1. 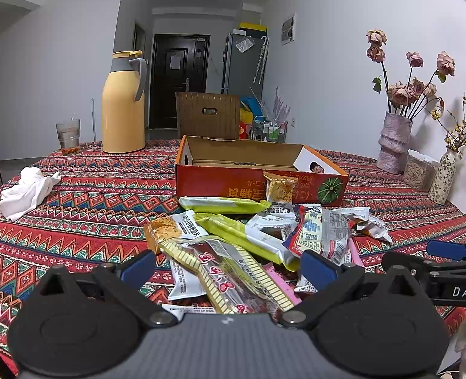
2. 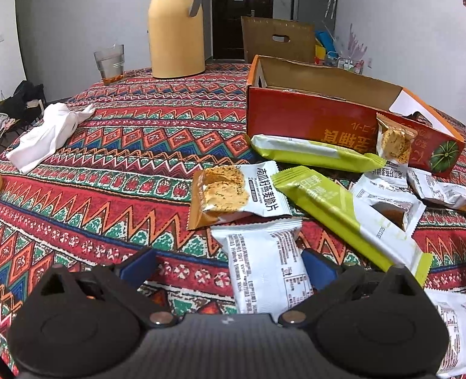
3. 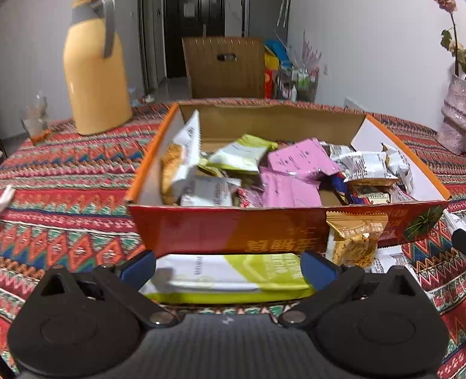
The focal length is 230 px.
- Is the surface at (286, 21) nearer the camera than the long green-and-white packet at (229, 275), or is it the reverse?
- Going with the long green-and-white packet at (229, 275).
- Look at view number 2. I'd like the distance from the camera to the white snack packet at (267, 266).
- Depth: 121 mm.
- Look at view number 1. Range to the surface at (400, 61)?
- That's 722 mm.
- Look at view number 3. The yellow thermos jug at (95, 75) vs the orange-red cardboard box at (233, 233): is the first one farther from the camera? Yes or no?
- Yes
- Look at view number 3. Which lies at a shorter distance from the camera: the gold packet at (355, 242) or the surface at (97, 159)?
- the gold packet at (355, 242)
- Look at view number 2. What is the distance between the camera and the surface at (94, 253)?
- Maybe 148 mm.
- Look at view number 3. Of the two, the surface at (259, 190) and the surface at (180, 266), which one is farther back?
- The surface at (259, 190) is further.
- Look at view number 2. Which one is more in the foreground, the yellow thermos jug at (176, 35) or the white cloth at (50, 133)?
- The white cloth is in front.
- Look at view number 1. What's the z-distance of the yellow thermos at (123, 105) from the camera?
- The depth is 557 mm.
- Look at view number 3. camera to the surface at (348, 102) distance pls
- Maybe 1302 mm.
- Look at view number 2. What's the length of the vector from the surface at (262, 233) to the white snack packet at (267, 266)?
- They're about 23 mm apart.
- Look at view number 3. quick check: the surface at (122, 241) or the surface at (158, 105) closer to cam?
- The surface at (122, 241).
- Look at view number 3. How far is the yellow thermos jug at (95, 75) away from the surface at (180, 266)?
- Approximately 401 mm.
